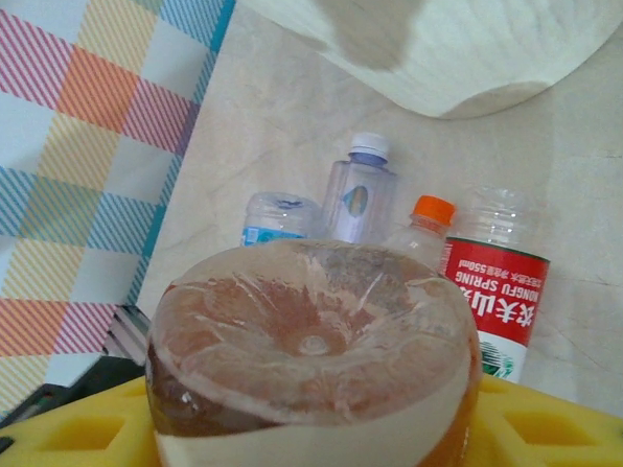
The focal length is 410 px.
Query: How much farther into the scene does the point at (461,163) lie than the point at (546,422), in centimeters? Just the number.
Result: 25.4
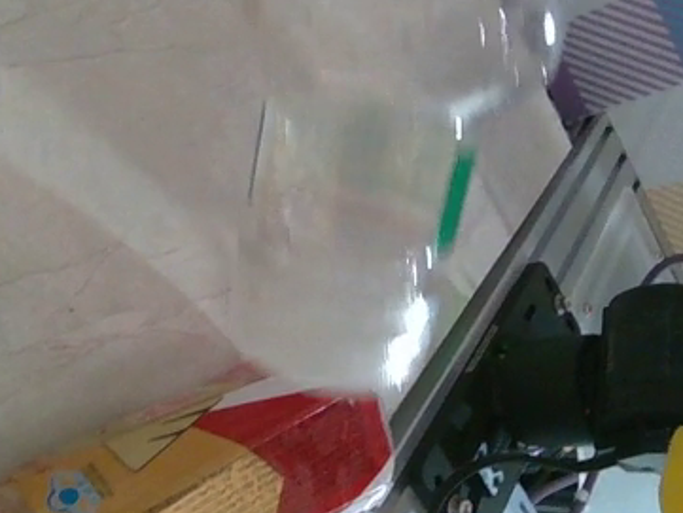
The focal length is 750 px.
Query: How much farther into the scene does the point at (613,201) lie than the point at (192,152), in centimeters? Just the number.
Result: 31.5
